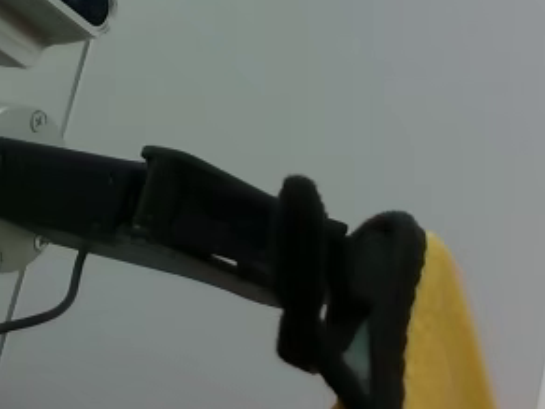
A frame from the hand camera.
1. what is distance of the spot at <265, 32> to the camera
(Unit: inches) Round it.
About 31 in
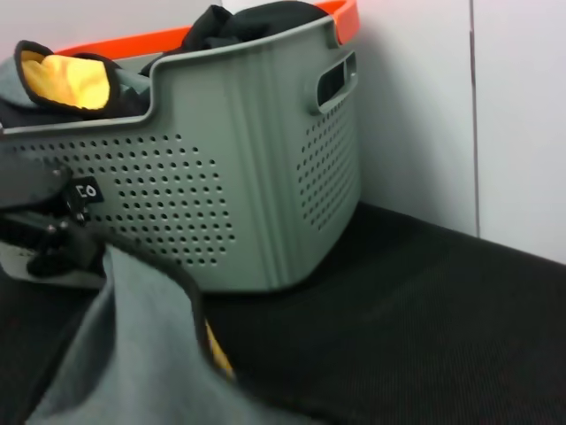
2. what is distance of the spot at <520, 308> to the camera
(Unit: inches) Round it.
About 14 in
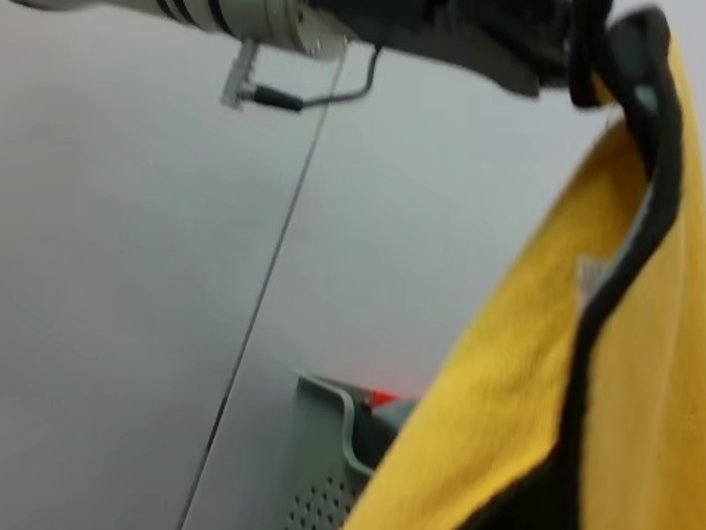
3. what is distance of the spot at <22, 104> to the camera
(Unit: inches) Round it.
About 25 in
